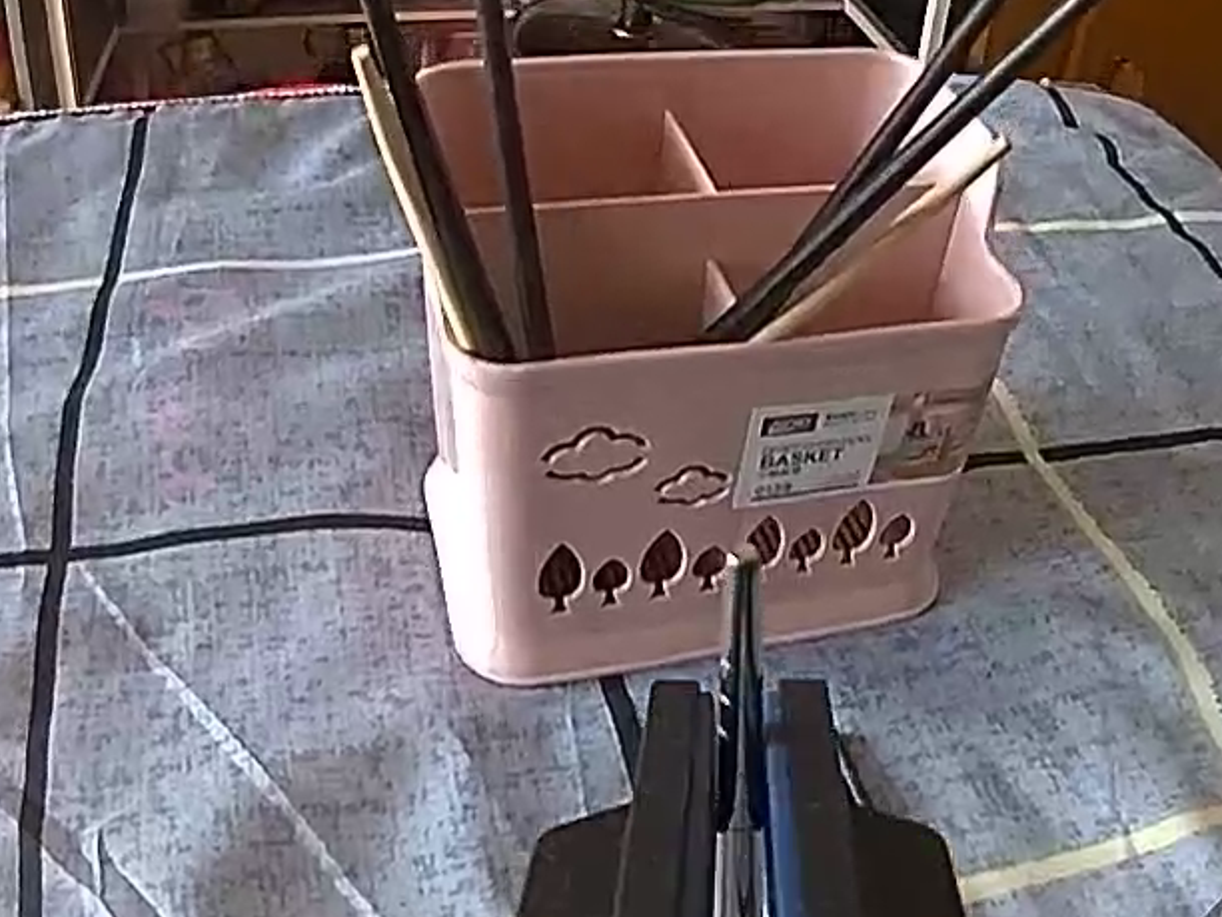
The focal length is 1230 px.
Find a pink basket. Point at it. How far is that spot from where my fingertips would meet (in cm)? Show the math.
Where the fingertips would meet: at (744, 720), depth ≈ 13.1 cm
Pink basket: at (588, 484), depth ≈ 30.1 cm
Ahead = object depth − fingertip depth = 30.1 − 13.1 = 17.0 cm
Right of the fingertips ≈ -3.9 cm
Down from the fingertips ≈ -1.4 cm
Total distance = √(ahead² + right² + down²) = √(17.0² + (-3.9)² + (-1.4)²) = 17.5 cm
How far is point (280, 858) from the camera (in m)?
0.275
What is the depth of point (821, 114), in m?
0.357
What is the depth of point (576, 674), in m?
0.338
